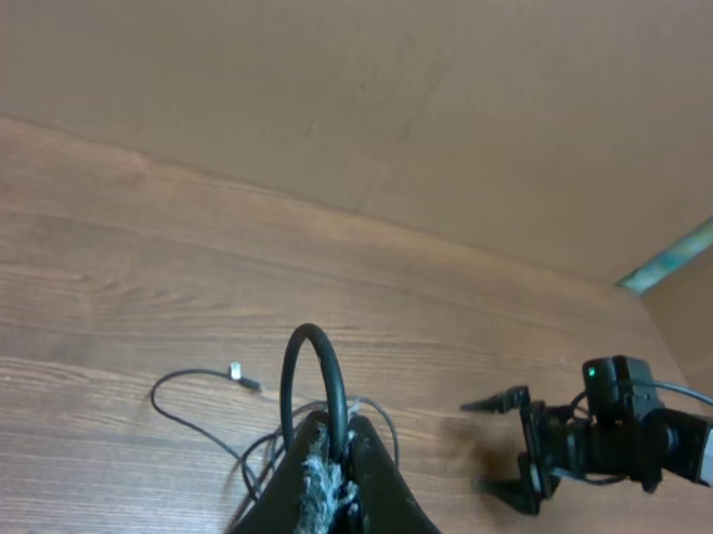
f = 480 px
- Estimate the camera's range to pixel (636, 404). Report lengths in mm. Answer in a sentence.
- Its depth is about 518 millimeters.
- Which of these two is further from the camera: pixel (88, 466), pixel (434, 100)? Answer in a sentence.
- The more distant is pixel (434, 100).
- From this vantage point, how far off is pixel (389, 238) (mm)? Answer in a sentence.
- Pixel (389, 238) sits about 891 millimeters away.
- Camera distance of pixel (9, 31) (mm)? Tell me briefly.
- 599 millimeters from the camera.
